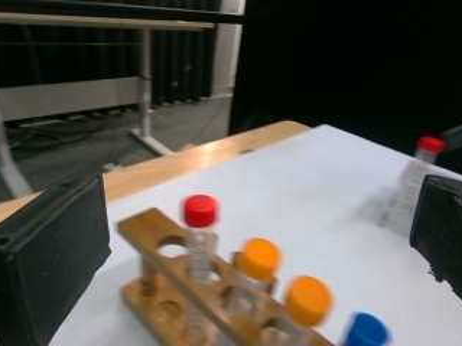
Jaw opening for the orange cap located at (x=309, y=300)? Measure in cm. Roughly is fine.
Approximately 2 cm.
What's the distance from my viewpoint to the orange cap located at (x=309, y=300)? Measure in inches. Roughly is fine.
Approximately 5 in.
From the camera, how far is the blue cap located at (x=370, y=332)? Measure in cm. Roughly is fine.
Approximately 13 cm.
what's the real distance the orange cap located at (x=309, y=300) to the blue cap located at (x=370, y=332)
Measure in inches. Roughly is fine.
Approximately 1 in.
